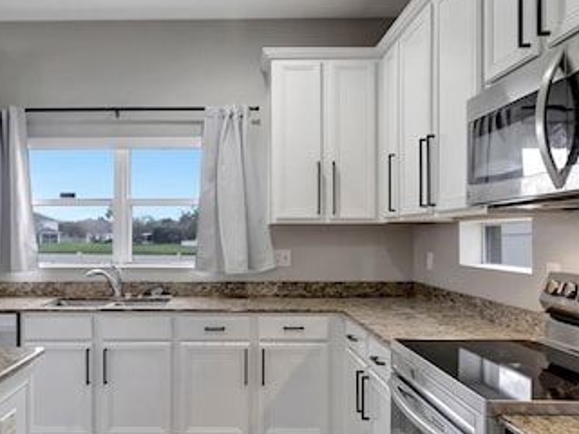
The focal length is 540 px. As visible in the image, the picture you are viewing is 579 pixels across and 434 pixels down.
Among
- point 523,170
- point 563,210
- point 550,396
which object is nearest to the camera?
point 550,396

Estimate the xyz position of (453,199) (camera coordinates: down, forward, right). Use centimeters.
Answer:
(-7, 236, 66)

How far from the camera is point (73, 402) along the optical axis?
2.95 meters

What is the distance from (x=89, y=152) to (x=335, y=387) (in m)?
2.22

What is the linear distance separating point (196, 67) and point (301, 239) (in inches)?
53.1

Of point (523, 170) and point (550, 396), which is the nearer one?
point (550, 396)

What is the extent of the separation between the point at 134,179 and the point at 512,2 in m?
2.57

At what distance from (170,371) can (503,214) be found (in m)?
1.91

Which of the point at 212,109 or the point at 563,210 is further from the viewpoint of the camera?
the point at 212,109

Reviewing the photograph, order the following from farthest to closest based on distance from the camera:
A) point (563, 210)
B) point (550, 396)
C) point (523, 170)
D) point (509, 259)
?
point (509, 259) > point (563, 210) > point (523, 170) > point (550, 396)

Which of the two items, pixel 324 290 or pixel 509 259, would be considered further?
pixel 324 290

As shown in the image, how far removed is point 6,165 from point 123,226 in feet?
2.82

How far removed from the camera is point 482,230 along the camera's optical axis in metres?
3.07

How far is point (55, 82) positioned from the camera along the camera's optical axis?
352 cm

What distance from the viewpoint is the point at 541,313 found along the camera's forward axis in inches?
90.6

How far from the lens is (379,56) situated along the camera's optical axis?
333cm

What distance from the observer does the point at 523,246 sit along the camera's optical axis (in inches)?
105

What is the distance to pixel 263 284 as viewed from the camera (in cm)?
362

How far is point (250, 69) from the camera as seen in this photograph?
3641 mm

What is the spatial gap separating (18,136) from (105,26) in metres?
0.94

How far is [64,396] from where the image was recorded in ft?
9.67

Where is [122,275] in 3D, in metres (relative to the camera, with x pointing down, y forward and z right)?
(0.40, 3.55, -1.14)

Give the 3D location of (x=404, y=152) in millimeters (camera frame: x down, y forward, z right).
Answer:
(-330, 2930, 576)
